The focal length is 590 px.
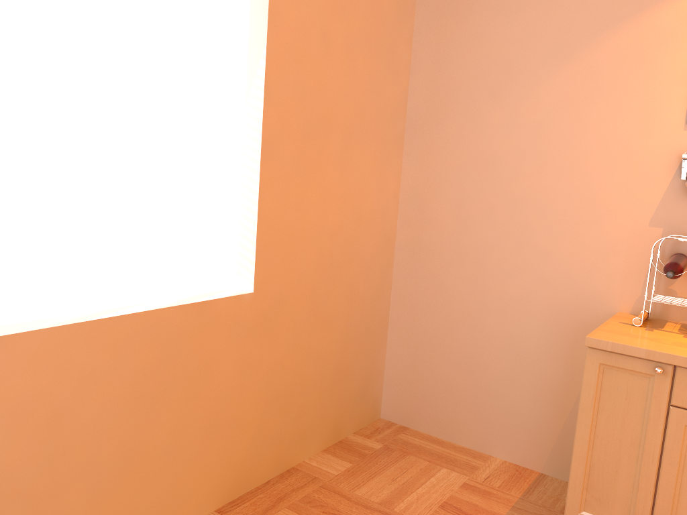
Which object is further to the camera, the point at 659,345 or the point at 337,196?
the point at 337,196

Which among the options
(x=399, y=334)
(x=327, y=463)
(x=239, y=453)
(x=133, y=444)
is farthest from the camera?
(x=399, y=334)

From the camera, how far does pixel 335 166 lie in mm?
2805

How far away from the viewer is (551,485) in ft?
9.39

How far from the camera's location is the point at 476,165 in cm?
306

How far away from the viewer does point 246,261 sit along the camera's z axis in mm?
2469

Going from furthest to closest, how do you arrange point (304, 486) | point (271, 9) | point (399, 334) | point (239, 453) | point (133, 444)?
point (399, 334), point (304, 486), point (239, 453), point (271, 9), point (133, 444)

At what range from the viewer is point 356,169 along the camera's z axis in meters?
2.95

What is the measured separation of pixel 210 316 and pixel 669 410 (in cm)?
170

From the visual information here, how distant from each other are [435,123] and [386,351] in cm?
132

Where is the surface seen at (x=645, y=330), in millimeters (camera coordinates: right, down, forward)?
(1208, 292, 2383)

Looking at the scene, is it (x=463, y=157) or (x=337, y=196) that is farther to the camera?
(x=463, y=157)

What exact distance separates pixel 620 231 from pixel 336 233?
1303 millimetres

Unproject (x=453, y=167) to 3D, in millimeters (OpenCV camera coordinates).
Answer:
(578, -475, 3135)

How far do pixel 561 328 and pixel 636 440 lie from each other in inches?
30.5

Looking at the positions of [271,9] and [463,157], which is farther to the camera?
[463,157]

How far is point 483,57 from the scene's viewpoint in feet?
9.83

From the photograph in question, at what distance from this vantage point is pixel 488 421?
10.3 feet

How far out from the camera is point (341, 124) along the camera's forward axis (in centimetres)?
279

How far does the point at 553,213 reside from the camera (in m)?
2.85

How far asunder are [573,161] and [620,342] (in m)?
0.99

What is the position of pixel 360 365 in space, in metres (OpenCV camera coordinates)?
(0.09, 0.59, 3.24)

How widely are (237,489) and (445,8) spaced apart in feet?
8.37
